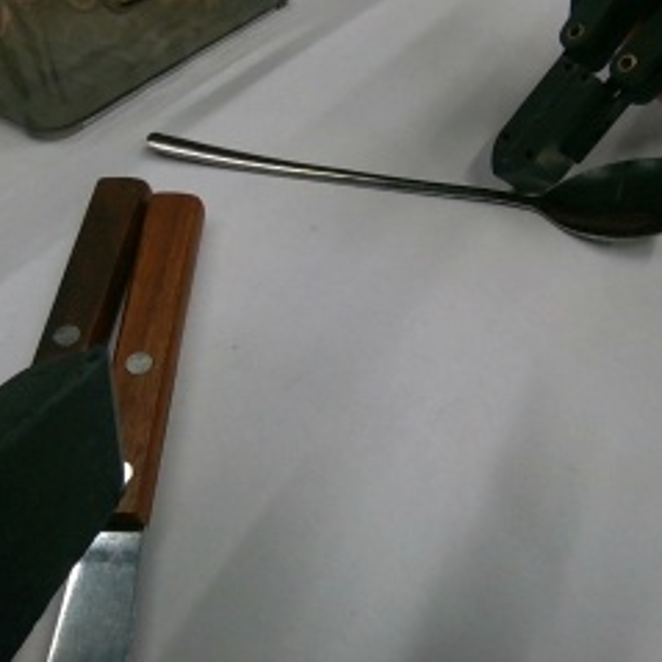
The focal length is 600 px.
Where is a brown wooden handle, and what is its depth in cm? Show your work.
Location: (90, 294)
Opposite edges: (67, 264), (124, 284)
Size in pixels = √((124 − 67)² + (284 − 264)²) = 60 px
Physical size ≈ 1.6 cm
Distance = focal length × physical size ÷ size in pixels = 600 × 1.6 ÷ 60 = 16.0 cm
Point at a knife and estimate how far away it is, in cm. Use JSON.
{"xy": [95, 627], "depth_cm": 11.2}
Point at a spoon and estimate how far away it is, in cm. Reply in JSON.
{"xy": [632, 198], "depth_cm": 19.2}
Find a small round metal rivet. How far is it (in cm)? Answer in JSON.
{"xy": [139, 364], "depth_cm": 14.1}
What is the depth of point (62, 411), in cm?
7.0
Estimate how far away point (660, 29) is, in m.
0.165
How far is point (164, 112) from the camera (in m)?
0.220
